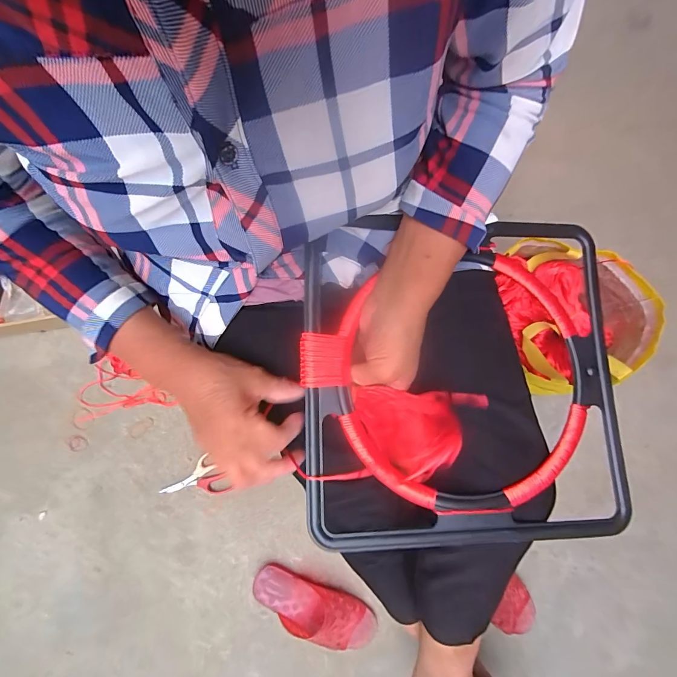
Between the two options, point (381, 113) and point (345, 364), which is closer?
point (381, 113)

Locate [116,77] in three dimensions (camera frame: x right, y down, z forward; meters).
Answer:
(-0.113, -0.133, 0.182)

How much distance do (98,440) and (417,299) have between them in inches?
27.95

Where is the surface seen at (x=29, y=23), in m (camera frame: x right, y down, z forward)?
(-0.140, -0.143, 0.162)

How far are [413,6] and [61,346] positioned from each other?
85.0cm

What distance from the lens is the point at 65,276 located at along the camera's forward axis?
30.5 centimetres

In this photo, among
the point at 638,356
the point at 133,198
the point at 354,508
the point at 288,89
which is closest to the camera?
the point at 288,89

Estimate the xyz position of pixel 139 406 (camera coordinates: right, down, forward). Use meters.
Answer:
(-0.403, 0.138, 0.722)

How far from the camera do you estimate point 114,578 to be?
27.75 inches

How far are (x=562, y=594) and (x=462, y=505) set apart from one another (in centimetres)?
54.1

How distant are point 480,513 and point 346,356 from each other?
0.655ft

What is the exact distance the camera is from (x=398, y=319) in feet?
1.03

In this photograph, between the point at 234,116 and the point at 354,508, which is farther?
the point at 354,508

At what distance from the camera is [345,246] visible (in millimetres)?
346

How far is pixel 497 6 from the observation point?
22.1 cm

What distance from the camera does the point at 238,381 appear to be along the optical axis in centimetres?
32.6

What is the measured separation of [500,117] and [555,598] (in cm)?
81.5

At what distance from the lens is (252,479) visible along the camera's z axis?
0.34 metres

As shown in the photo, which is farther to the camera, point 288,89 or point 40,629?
point 40,629

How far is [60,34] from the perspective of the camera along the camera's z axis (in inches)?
6.47

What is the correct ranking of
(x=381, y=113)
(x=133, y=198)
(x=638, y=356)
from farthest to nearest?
(x=638, y=356) > (x=133, y=198) > (x=381, y=113)

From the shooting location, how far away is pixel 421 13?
0.18 meters

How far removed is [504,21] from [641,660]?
3.333ft
